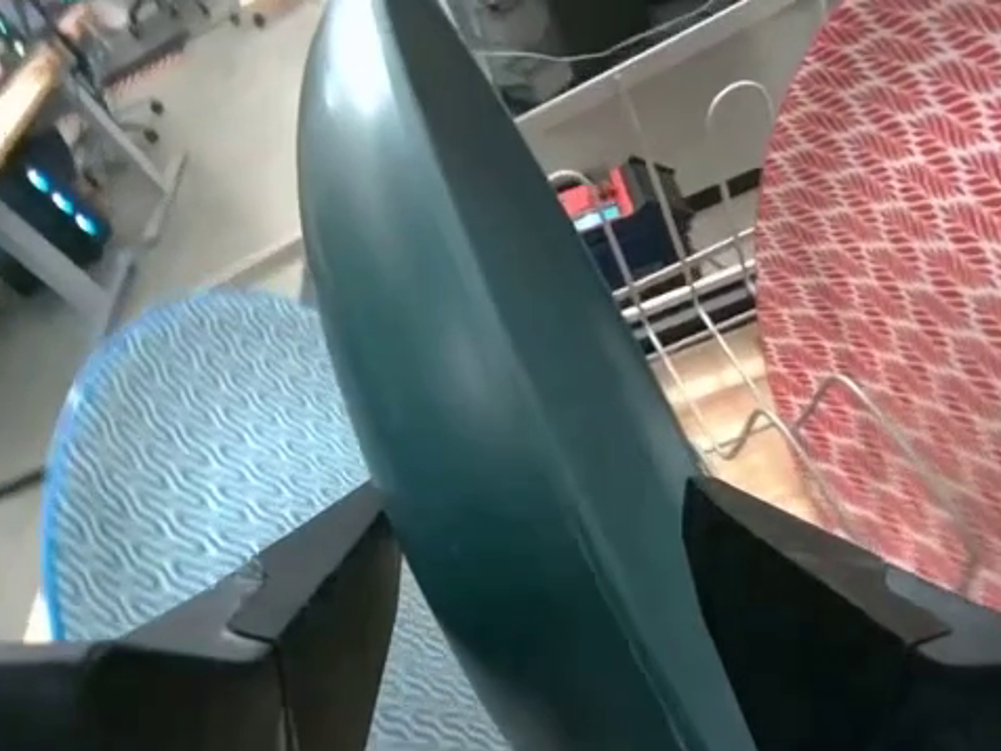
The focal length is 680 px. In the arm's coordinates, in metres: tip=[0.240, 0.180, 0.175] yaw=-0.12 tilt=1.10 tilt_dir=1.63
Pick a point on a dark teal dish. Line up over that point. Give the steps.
Dark teal dish: at (478, 423)
Where the gripper would land: (546, 503)
Gap right in the image ≈ 0.001 m
Gap up in the image ≈ -0.007 m (measured in the arm's xy plane; from this camera angle, the point appears above the landing spot)
Image right, in the arm's axes = (cos(yaw), sin(yaw)) = (cos(-0.12), sin(-0.12)) = (0.993, -0.120)
Image up, in the arm's axes = (-sin(yaw), cos(yaw)) = (0.120, 0.993)
Move = gap right × image right + gap up × image up = 0.001 × (0.993, -0.120) + (-0.007) × (0.120, 0.993) = (0.000, -0.007) m
Target = tip + move = (0.240, 0.180) + (0.000, -0.007) = (0.240, 0.173) m
Distance to move = √(0.000² + (-0.007)²) = 0.007 m
Lined up to begin with (within 0.02 m)? 0.007 < 0.02, so yes
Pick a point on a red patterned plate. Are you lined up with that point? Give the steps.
Red patterned plate: at (962, 297)
Where the gripper would land: (546, 503)
Gap right in the image ≈ 0.106 m
Gap up in the image ≈ 0.084 m
Image right, in the arm's axes = (cos(yaw), sin(yaw)) = (cos(-0.12), sin(-0.12)) = (0.993, -0.120)
Image up, in the arm's axes = (-sin(yaw), cos(yaw)) = (0.120, 0.993)
Move = gap right × image right + gap up × image up = 0.106 × (0.993, -0.120) + 0.084 × (0.120, 0.993) = (0.115, 0.071) m
Target = tip + move = (0.240, 0.180) + (0.115, 0.071) = (0.355, 0.251) m
Distance to move = √(0.115² + 0.071²) = 0.135 m
Lined up (within 0.02 m)? 0.135 ≥ 0.02, so no
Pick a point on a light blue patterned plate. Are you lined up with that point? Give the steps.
Light blue patterned plate: at (186, 505)
Where the gripper would land: (546, 503)
Gap right in the image ≈ -0.098 m
Gap up in the image ≈ 0.033 m
Image right, in the arm's axes = (cos(yaw), sin(yaw)) = (cos(-0.12), sin(-0.12)) = (0.993, -0.120)
Image up, in the arm's axes = (-sin(yaw), cos(yaw)) = (0.120, 0.993)
Move = gap right × image right + gap up × image up = -0.098 × (0.993, -0.120) + 0.033 × (0.120, 0.993) = (-0.093, 0.045) m
Target = tip + move = (0.240, 0.180) + (-0.093, 0.045) = (0.147, 0.225) m
Distance to move = √((-0.093)² + 0.045²) = 0.103 m
Lined up (within 0.02 m)? 0.103 ≥ 0.02, so no
